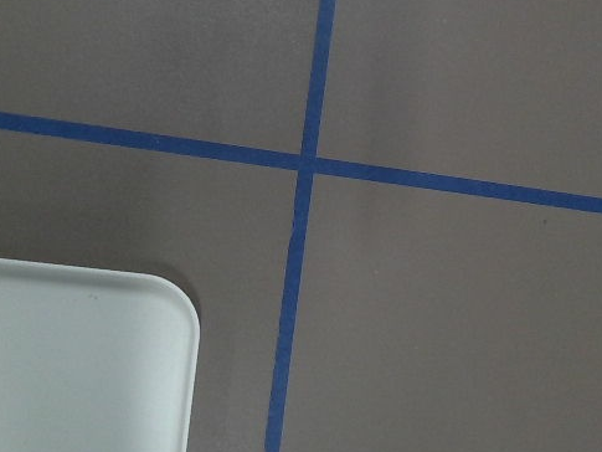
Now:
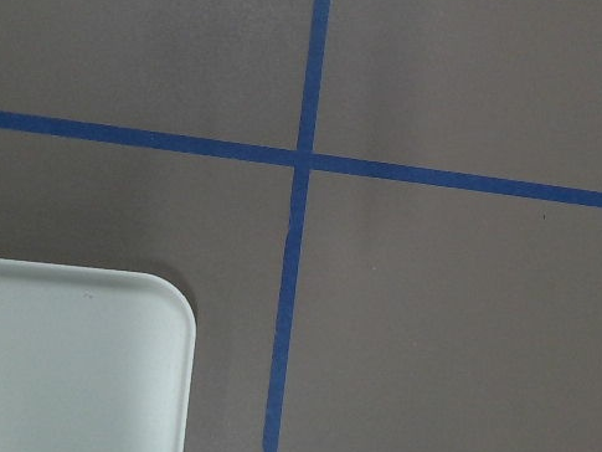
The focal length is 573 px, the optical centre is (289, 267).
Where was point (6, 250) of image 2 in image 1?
[12, 251]
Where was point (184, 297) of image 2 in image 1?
[188, 298]
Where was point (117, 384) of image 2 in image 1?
[120, 385]
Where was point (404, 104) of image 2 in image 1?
[407, 110]
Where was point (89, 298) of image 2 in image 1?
[94, 299]
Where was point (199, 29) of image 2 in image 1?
[205, 33]
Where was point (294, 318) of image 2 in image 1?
[297, 321]
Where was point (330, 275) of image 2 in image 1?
[333, 278]
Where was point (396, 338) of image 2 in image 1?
[398, 341]
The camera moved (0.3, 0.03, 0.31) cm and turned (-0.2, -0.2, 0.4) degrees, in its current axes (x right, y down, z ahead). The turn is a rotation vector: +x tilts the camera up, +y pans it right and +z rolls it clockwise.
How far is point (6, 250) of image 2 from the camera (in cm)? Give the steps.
Same point in image 1: (12, 251)
Lens distortion: small
Corrected for the turn = (12, 251) rotated by (0.2, 0.2, -0.4) degrees = (14, 251)
Disparity in x = 14 − 6 = 8 px, too small to triangulate
Depth ≈ 33.7 cm
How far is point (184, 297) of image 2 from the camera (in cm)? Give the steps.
Same point in image 1: (188, 298)
Lens distortion: small
Corrected for the turn = (188, 298) rotated by (0.2, 0.2, -0.4) degrees = (190, 297)
Disparity in x = 190 − 184 = 6 px, too small to triangulate
Depth ≈ 34.7 cm
